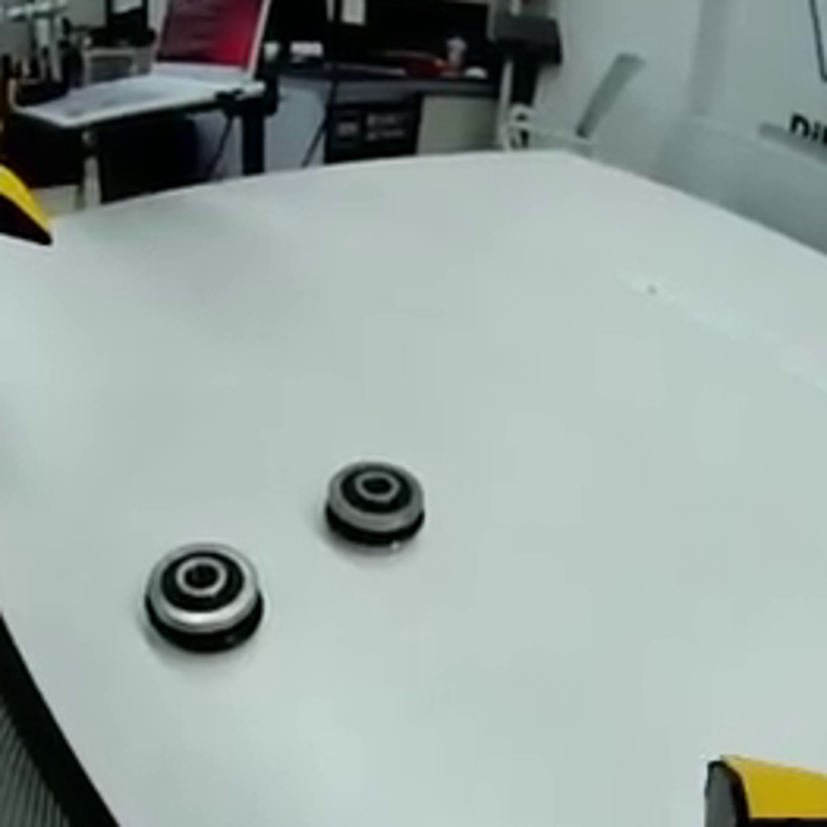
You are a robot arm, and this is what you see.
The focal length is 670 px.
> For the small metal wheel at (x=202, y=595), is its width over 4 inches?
no
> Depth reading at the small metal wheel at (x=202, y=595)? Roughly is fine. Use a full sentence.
Along the camera's viewing axis, the small metal wheel at (x=202, y=595) is 9 inches out.
